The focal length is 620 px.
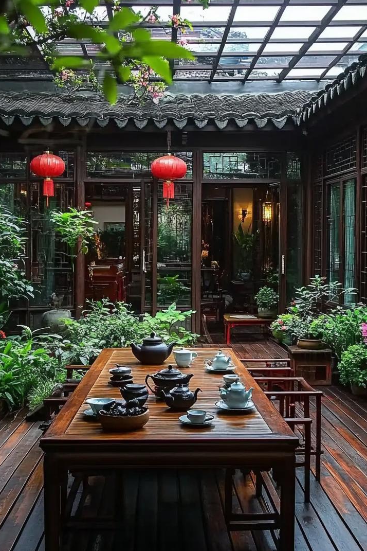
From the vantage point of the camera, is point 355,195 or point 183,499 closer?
point 183,499

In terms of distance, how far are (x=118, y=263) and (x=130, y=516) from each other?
8.70m

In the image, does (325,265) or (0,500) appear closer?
(0,500)

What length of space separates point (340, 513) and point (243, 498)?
538 millimetres

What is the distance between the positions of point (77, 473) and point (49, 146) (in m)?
5.24

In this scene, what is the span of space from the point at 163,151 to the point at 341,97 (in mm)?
2739

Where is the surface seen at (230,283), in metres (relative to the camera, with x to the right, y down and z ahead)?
(0.93, 0.16, 12.44)

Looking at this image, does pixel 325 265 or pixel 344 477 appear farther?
pixel 325 265

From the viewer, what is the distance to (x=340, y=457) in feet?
13.9

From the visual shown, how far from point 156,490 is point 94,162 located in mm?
5351

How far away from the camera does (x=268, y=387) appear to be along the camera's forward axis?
14.1 feet

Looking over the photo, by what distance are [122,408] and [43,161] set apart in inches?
199

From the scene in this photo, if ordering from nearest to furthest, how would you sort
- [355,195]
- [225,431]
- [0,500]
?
[225,431] → [0,500] → [355,195]

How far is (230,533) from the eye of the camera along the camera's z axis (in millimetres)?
3081

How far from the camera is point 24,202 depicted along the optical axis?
8.00 m

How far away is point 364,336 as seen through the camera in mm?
5793

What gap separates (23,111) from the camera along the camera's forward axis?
766 cm

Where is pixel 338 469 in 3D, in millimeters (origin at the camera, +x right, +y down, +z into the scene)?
(989, 1239, 3986)

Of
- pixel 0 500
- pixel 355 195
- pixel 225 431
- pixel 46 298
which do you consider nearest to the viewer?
pixel 225 431

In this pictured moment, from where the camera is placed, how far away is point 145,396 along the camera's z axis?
2957mm

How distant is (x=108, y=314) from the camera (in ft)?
23.5

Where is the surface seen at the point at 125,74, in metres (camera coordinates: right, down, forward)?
(-0.07, -0.26, 0.79)

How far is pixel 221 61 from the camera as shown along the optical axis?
882 centimetres
